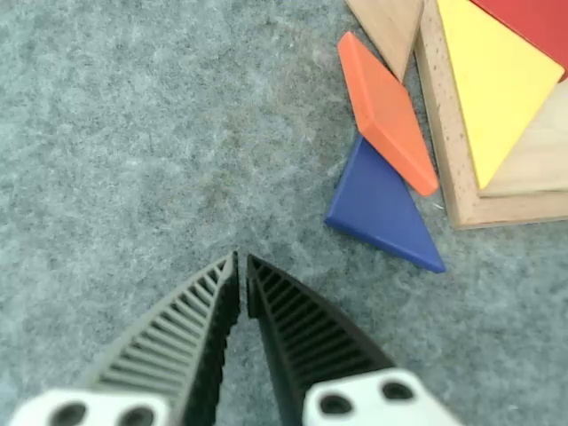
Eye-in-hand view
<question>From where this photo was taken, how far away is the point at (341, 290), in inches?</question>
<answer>5.7 in</answer>
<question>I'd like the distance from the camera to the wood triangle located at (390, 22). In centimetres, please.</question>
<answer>15.9 cm</answer>
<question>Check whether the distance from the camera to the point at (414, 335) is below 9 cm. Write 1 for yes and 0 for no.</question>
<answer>0</answer>
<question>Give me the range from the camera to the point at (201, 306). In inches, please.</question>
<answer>4.0 in</answer>
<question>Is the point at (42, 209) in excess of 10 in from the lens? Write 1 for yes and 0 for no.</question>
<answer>0</answer>
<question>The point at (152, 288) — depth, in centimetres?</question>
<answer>13.8 cm</answer>
